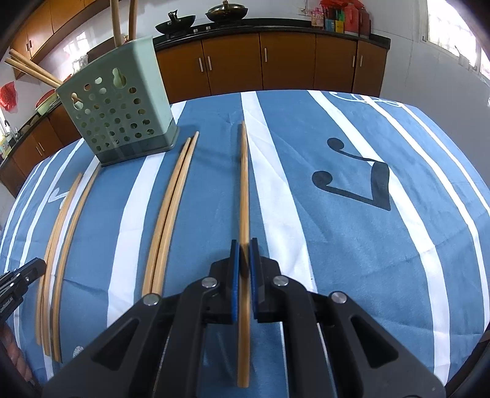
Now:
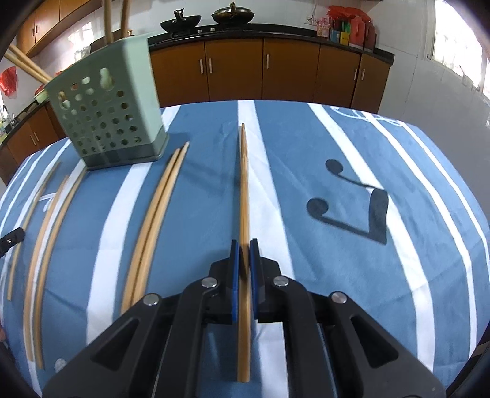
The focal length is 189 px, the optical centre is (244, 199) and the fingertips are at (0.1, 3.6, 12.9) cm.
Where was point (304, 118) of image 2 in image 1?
[305, 103]
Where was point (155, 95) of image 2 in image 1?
[163, 91]
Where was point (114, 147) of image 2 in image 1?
[128, 141]
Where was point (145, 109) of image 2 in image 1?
[156, 103]
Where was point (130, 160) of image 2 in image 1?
[144, 152]
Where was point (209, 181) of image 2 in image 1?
[221, 163]
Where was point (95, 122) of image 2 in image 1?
[109, 119]
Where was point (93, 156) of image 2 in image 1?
[107, 152]
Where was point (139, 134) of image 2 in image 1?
[152, 127]
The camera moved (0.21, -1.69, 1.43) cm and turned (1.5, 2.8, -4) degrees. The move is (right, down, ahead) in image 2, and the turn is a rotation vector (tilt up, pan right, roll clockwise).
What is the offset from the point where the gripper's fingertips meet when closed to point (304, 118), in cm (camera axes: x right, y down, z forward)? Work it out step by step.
In image 1: (305, 103)
Lens distortion: too large to triangulate
Estimated depth ~ 26.3 cm
Right of the camera ~ 9.4 cm
Down from the camera ~ -12.6 cm
Offset = (right, down, depth) - fingertips = (9.4, -12.6, 26.3) - (0.1, 3.6, 12.9) = (9.3, -16.2, 13.4) cm
Between the fingers? no
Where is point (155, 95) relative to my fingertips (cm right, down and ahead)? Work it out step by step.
In image 1: (163, 91)
Lens distortion: too large to triangulate
Estimated depth ~ 16.9 cm
Right of the camera ~ -9.9 cm
Down from the camera ~ -11.6 cm
Offset = (right, down, depth) - fingertips = (-9.9, -11.6, 16.9) - (0.1, 3.6, 12.9) = (-10.0, -15.2, 4.0) cm
Between the fingers? no
